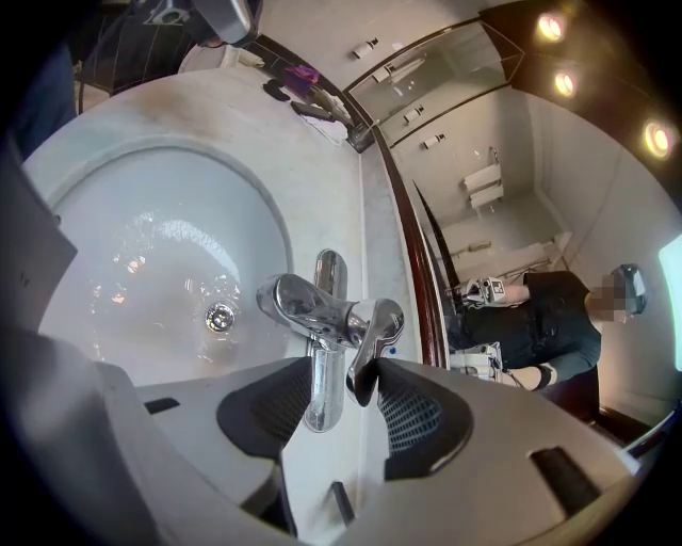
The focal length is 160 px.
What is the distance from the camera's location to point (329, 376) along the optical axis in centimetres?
19.6

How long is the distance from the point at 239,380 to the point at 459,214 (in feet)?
6.47

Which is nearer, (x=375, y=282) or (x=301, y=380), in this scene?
(x=301, y=380)

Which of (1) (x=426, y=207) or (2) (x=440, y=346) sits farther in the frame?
(1) (x=426, y=207)

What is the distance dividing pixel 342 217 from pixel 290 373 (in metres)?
0.33

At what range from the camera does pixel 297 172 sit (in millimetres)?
289

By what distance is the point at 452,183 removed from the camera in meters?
1.14

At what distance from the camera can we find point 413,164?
1.09 m

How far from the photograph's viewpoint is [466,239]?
55.18 inches

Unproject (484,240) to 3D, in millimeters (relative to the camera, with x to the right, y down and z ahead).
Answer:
(1401, -346, 1267)

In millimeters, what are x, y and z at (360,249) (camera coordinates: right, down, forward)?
(42, -60, 360)

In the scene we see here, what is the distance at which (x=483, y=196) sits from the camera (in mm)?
1117

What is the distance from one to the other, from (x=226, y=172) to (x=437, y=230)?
74.59 inches

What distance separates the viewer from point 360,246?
363 mm

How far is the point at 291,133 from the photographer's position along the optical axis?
1.032 ft

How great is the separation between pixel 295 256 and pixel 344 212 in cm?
19.6

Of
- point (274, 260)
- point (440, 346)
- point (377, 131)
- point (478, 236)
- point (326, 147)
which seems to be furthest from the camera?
point (478, 236)
